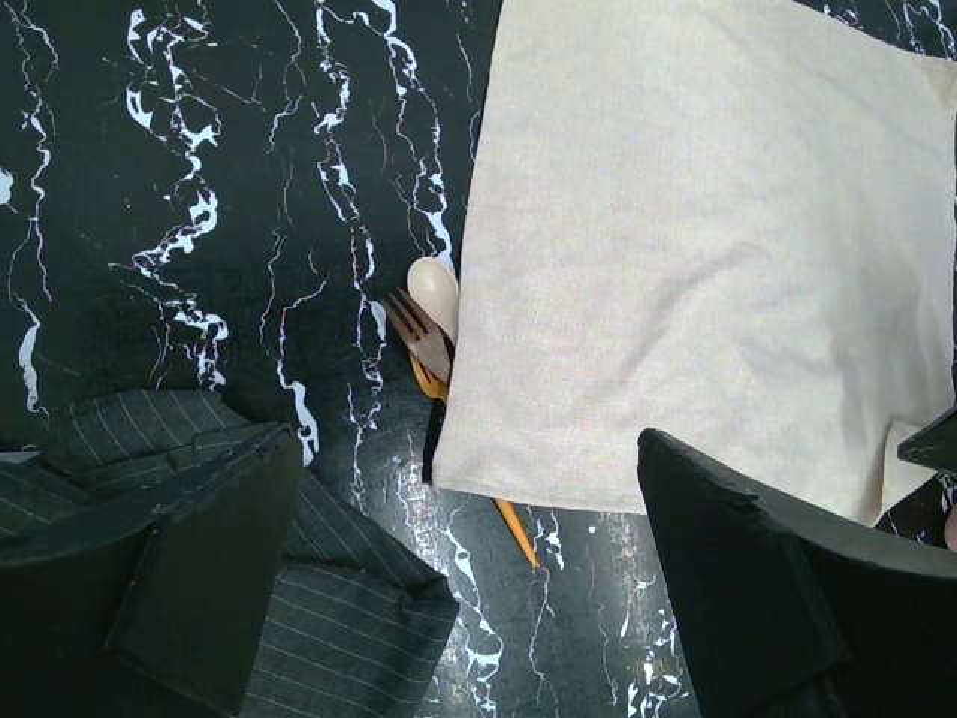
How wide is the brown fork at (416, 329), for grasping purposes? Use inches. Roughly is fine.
About 1 inch.

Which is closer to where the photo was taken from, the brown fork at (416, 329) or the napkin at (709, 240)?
The brown fork, I think.

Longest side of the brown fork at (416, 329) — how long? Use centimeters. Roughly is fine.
7 centimeters.

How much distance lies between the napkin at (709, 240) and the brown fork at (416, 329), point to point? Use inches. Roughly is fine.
I'd say 10 inches.

